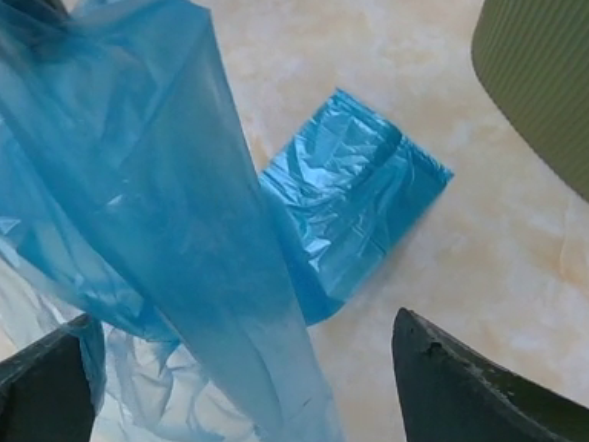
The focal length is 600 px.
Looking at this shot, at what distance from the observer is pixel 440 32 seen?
47.2 centimetres

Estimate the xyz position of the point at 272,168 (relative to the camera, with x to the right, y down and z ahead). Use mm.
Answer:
(-16, -38, 438)

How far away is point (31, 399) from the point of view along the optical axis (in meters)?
0.10

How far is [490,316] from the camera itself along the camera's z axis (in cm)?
41.1

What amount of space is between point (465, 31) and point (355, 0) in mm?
88

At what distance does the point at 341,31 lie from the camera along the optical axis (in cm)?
47.5

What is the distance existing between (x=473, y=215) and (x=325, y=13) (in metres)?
0.20

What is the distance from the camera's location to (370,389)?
39.9 cm

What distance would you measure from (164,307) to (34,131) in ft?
0.16

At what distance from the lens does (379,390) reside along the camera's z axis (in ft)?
1.31

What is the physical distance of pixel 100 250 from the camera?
0.12 m

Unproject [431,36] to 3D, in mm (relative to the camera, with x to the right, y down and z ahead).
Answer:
(105, -141, 472)

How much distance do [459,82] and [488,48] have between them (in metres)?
0.04

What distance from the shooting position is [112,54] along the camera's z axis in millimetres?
111

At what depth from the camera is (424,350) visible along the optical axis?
12.4 centimetres

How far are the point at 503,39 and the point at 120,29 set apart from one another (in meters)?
0.34

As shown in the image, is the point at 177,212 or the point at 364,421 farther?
the point at 364,421

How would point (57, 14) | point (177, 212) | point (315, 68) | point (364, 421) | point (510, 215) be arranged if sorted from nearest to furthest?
1. point (57, 14)
2. point (177, 212)
3. point (364, 421)
4. point (510, 215)
5. point (315, 68)

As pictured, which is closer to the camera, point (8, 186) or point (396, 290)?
point (8, 186)

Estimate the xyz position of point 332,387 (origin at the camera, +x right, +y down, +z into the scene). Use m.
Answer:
(0.025, 0.112, 0.400)

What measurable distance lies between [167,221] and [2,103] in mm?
43

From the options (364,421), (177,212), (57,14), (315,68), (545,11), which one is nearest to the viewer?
(57,14)
